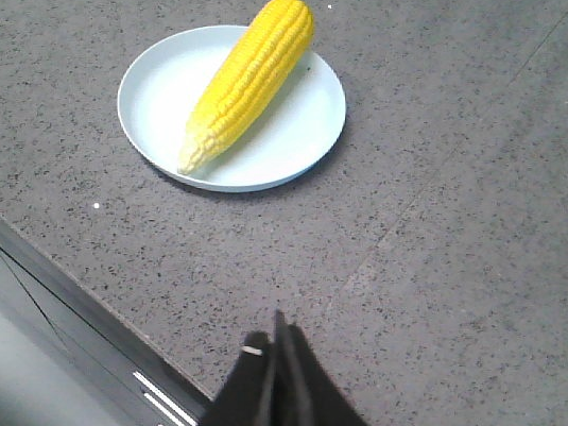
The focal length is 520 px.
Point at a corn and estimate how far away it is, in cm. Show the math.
Location: (253, 73)
Edge pixels: (218, 71), (266, 104)
Size in pixels = √((266 - 218)² + (104 - 71)²) = 58 px
True size ≈ 4.5 cm
Distance = focal length × true size / size in pixels = 520 × 4.5 / 58 = 40.3 cm
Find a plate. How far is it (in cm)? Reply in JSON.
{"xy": [295, 132], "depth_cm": 43.3}
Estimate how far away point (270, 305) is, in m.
0.35
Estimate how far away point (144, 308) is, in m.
0.34
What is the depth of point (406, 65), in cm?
49.6
